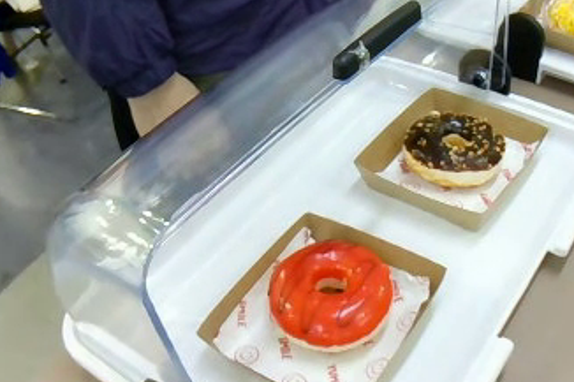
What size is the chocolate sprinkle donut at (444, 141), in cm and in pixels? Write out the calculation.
Physical span ≈ 9.2 cm
Opposite edges: (406, 137), (504, 147)
Span in the image = √((504 - 406)² + (147 - 137)²) = 99 px
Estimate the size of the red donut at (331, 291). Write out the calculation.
Physical span ≈ 8.8 cm
Opposite edges: (270, 295), (391, 295)
Span in the image = 391 - 270 = 121 px
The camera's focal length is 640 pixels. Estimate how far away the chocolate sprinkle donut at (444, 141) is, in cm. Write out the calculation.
Depth = focal length × physical span / span in the image = 640 × 9.2 / 99 = 59.5 cm
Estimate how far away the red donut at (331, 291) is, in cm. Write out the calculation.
Depth = focal length × physical span / span in the image = 640 × 8.8 / 121 = 46.5 cm
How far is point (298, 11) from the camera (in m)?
0.748
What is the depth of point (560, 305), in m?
0.490
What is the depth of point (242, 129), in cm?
35.6
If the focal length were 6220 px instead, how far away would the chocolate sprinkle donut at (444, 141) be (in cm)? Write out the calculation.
Depth = focal length × physical span / span in the image = 6220 × 9.2 / 99 = 578.0 cm
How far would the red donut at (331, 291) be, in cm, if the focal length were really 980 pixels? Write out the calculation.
Depth = focal length × physical span / span in the image = 980 × 8.8 / 121 = 71.3 cm
